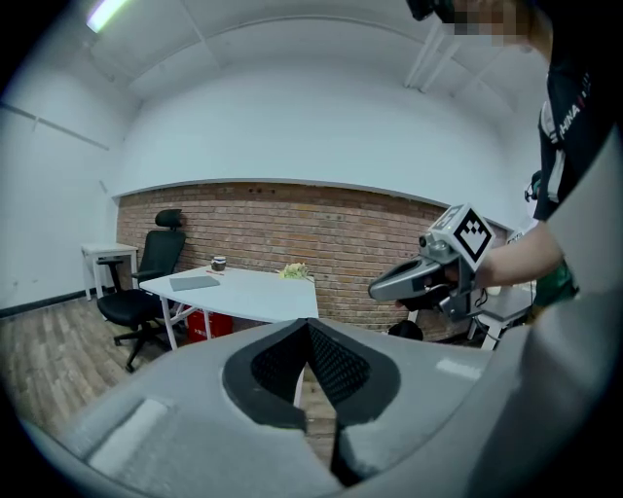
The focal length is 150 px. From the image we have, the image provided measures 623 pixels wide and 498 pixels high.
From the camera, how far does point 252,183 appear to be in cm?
112.6

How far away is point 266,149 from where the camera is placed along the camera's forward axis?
983 millimetres

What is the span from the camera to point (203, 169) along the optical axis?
1.004m

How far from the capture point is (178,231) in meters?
1.064

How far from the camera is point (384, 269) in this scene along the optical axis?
1.110 meters

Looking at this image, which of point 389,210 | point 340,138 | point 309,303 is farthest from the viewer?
point 389,210

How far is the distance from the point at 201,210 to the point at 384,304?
1823mm

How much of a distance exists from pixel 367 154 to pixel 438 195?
2.258 ft

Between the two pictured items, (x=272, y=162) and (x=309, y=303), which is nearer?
(x=309, y=303)

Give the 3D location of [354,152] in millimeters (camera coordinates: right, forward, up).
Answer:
(351, 963, 708)

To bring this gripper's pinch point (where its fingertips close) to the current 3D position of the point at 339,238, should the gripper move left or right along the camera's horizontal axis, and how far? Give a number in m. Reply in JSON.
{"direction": "right", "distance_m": 0.233}

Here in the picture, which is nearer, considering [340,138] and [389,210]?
[340,138]

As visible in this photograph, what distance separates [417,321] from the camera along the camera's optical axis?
1.087m

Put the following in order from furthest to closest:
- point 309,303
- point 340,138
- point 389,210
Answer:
point 389,210
point 340,138
point 309,303

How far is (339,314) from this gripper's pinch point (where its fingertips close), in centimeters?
117.7

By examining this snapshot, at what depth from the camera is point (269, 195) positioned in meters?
1.124

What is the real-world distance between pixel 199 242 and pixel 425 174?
6.683 ft

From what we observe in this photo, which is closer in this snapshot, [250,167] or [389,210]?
[250,167]

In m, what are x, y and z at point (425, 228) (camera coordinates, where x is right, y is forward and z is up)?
(1.032, 1.083, 0.164)

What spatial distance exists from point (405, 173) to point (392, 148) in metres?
0.232

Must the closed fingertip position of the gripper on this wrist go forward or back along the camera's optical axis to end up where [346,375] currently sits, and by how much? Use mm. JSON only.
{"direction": "back", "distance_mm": 46}

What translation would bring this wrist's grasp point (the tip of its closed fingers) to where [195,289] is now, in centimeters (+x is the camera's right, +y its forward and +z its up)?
(-49.7, 42.7, -13.3)

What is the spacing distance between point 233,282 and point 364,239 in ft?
3.130

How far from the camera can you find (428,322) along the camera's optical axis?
1.089 m

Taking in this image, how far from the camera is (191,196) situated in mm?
1150

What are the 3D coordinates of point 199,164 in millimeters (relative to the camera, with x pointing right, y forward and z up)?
(-938, 1005, 709)

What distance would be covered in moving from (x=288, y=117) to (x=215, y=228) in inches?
43.95
